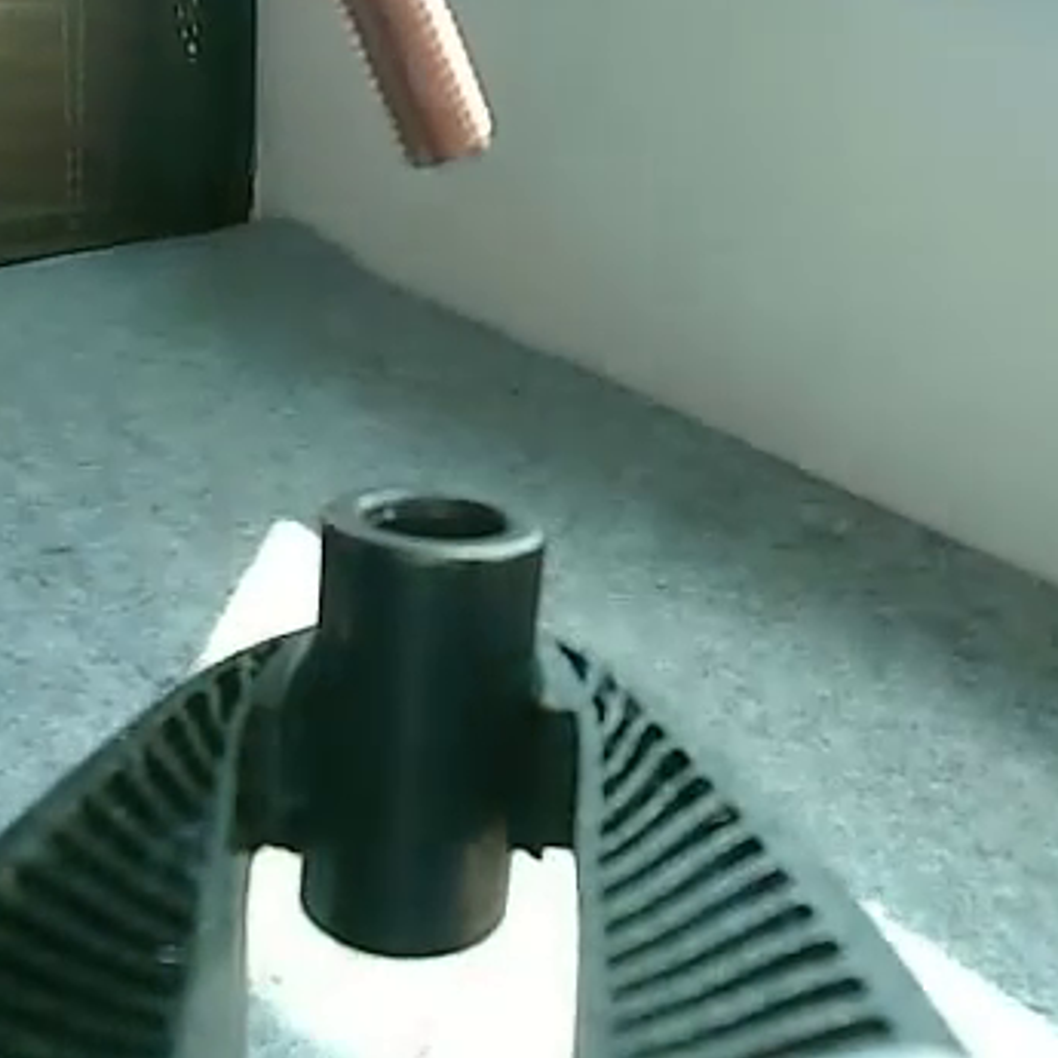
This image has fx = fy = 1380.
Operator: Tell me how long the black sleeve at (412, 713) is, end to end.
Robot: 38 mm
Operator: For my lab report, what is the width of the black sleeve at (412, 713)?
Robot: 21 mm
